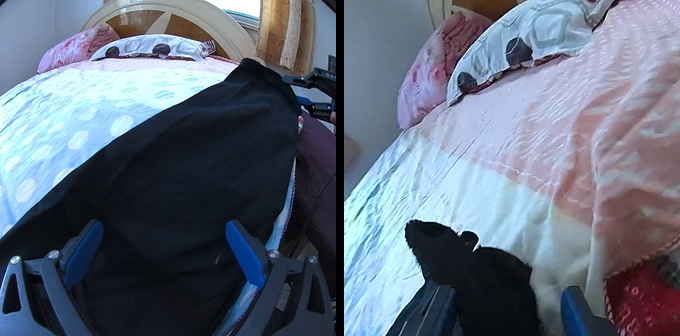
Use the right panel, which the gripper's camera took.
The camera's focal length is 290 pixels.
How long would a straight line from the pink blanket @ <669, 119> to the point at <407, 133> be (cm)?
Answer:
124
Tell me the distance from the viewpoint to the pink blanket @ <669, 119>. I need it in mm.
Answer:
164
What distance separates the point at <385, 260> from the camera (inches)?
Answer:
18
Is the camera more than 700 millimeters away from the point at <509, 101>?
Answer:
Nope
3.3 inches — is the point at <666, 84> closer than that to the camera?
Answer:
Nope
